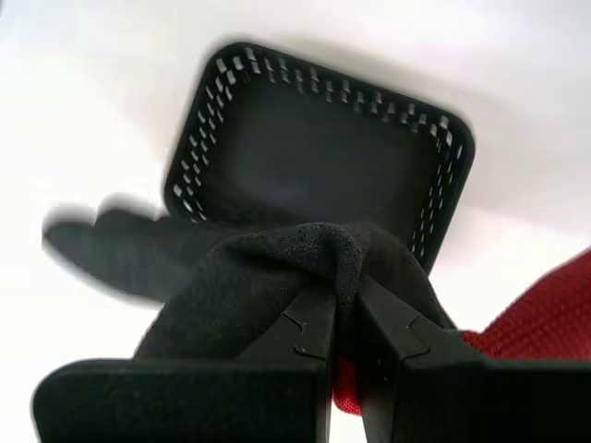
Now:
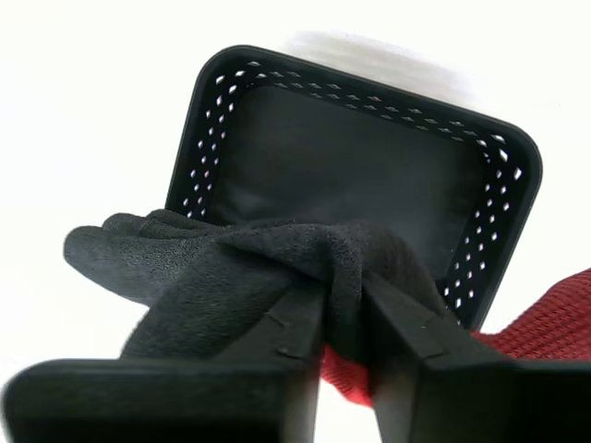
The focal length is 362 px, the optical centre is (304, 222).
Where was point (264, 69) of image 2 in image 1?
[259, 65]
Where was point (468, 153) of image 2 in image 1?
[421, 144]
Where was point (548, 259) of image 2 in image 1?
[490, 236]
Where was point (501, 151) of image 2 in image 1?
[447, 138]
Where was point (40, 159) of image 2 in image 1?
[56, 135]
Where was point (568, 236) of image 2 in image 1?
[505, 217]
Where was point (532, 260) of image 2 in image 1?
[476, 237]
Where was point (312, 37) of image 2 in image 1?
[299, 46]
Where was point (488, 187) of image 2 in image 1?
[438, 172]
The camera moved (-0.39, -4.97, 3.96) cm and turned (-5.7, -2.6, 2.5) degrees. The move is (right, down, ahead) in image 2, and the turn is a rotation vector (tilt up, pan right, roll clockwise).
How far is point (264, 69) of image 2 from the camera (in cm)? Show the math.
Match in image 1: (259, 65)
Lens distortion: small
Without the rotation = (259, 65) rotated by (5.7, 2.6, -2.5) degrees = (266, 23)
Shift in y = 23 - 69 = -46 px
Pixels from centre = 23 - 222 = -199 px
Depth = (focal length * move down - pixels from centre * move ahead) / shift = (362 * (-4.97) - (-199) * 3.96) / (-46) = (-1799.14 - (-788.04)) / (-46) = -1011.1 / (-46) = 22.0 cm
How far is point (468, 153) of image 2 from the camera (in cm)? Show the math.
Match in image 1: (421, 144)
Lens distortion: small
Without the rotation = (421, 144) rotated by (5.7, 2.6, -2.5) degrees = (439, 98)
Shift in y = 98 - 153 = -55 px
Pixels from centre = 98 - 222 = -124 px
Depth = (focal length * move down - pixels from centre * move ahead) / shift = (362 * (-4.97) - (-124) * 3.96) / (-55) = (-1799.14 - (-491.04)) / (-55) = -1308.1 / (-55) = 23.8 cm
